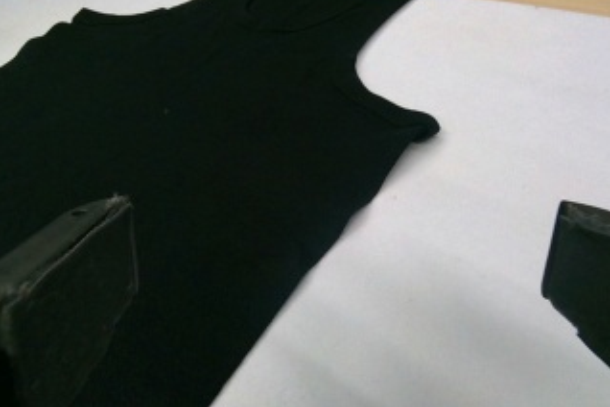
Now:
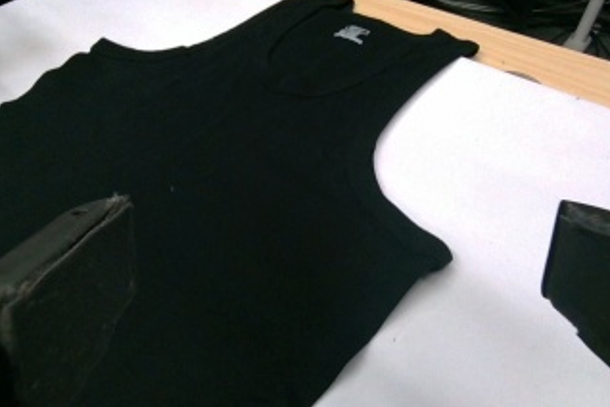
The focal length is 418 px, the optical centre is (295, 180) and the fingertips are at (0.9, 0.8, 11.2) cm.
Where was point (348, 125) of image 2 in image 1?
[328, 46]
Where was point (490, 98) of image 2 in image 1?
[457, 15]
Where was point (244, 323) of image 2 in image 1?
[249, 201]
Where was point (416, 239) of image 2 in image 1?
[403, 117]
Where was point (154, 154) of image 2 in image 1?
[144, 89]
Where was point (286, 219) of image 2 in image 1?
[278, 119]
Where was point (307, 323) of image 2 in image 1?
[310, 193]
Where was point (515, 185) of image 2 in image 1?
[489, 72]
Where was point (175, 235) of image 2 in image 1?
[173, 145]
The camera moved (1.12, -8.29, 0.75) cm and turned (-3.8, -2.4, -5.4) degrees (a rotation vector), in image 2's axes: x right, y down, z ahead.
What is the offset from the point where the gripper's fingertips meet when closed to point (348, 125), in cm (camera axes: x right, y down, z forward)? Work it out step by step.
In image 1: (328, 46)
Lens distortion: small
Without the rotation = (328, 46) rotated by (3.8, 2.4, 5.4) degrees = (361, 19)
Disparity in y = 19 - 125 = -106 px
Pixels from centre = 19 - 180 = -161 px
Depth = (focal length * move down - pixels from centre * move ahead) / disparity = (418 * (-8.29) - (-161) * 0.75) / (-106) = (-3465.22 - (-120.75)) / (-106) = -3344.47 / (-106) = 31.6 cm
Right of the camera = (x - centre x) * depth / focal length = (348 - 295) * 31.6 / 418 = 4.0 cm
Down from the camera = (y - centre y) * depth / focal length = (125 - 180) * 31.6 / 418 = -4.2 cm
From the fingertips = (right, down, depth) - fingertips = (4.0, -4.2, 31.6) - (0.9, 0.8, 11.2) = (3.1, -5.0, 20.4) cm
Between the fingers? no
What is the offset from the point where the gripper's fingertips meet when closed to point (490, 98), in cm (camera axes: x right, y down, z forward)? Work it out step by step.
In image 1: (457, 15)
Lens distortion: small
Without the rotation = (457, 15) rotated by (3.8, 2.4, 5.4) degrees = (499, -4)
Disparity in y = -4 - 98 = -102 px
Pixels from centre = -4 - 180 = -184 px
Depth = (focal length * move down - pixels from centre * move ahead) / disparity = (418 * (-8.29) - (-184) * 0.75) / (-102) = (-3465.22 - (-138)) / (-102) = -3327.22 / (-102) = 32.6 cm
Right of the camera = (x - centre x) * depth / focal length = (490 - 295) * 32.6 / 418 = 15.2 cm
Down from the camera = (y - centre y) * depth / focal length = (98 - 180) * 32.6 / 418 = -6.4 cm
From the fingertips = (right, down, depth) - fingertips = (15.2, -6.4, 32.6) - (0.9, 0.8, 11.2) = (14.3, -7.2, 21.4) cm
Between the fingers? no
